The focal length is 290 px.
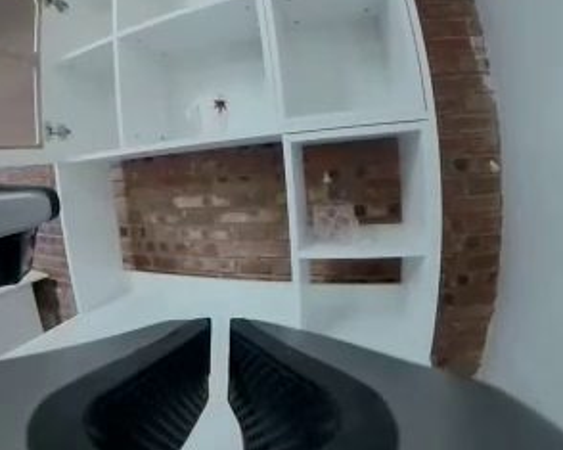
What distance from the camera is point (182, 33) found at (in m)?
0.631

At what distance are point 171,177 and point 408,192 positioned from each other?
0.750 meters

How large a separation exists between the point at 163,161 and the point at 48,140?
15.60 inches

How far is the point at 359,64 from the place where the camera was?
71.9 centimetres

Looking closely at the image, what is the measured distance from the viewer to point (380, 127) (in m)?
0.539

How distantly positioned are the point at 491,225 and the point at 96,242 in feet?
4.146

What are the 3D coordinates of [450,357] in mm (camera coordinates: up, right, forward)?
(-451, 579, 928)

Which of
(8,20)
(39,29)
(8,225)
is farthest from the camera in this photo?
(39,29)

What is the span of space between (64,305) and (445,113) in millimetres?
1816

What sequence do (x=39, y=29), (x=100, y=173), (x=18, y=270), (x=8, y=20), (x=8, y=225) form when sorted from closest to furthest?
(x=8, y=225), (x=18, y=270), (x=8, y=20), (x=39, y=29), (x=100, y=173)

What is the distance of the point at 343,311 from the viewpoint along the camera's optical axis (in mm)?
815

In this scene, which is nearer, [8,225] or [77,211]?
[8,225]

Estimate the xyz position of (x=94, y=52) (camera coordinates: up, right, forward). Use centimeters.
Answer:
(48.6, -51.9, 62.1)

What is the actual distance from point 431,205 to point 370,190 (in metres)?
0.314

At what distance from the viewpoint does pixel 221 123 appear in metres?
0.615

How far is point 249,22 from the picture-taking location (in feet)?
2.073

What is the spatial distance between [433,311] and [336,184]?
436 millimetres

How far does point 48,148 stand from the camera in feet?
2.133

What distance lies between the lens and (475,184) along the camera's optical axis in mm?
805

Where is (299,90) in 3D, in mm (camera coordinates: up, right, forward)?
(358, 58, 737)

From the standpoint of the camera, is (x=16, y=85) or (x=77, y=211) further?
(x=77, y=211)

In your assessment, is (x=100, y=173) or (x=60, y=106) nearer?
(x=60, y=106)

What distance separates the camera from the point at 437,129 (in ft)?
2.592
